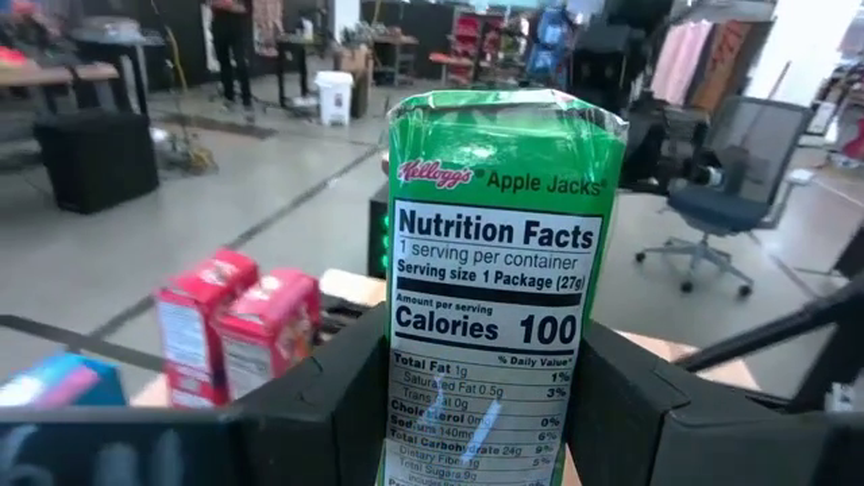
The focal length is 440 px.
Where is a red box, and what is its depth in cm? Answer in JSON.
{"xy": [272, 319], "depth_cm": 29.8}
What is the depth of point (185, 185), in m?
3.524
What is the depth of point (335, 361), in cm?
7.2
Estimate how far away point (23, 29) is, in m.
3.124
